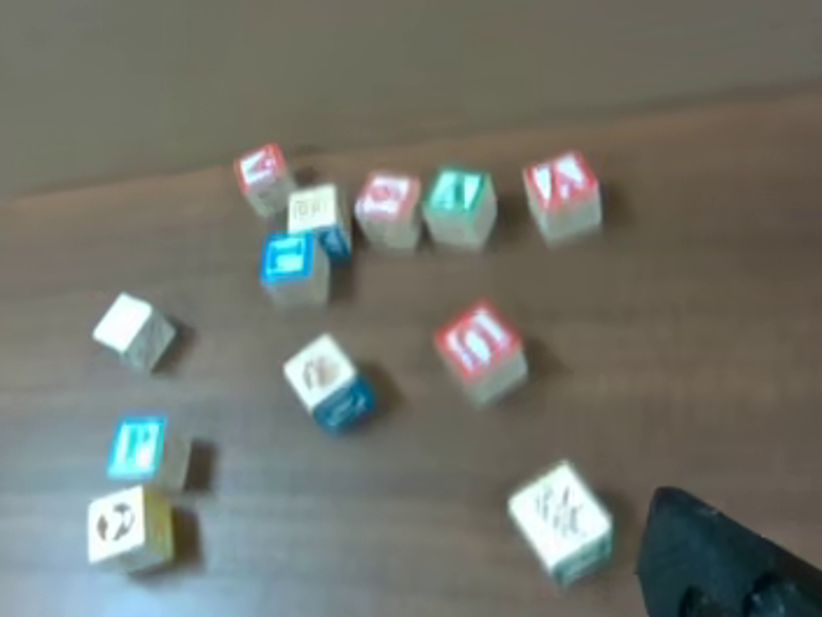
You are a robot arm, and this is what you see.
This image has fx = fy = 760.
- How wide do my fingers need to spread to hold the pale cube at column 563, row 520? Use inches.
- 1.3 inches
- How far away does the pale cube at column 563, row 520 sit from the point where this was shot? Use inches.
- 11.7 inches
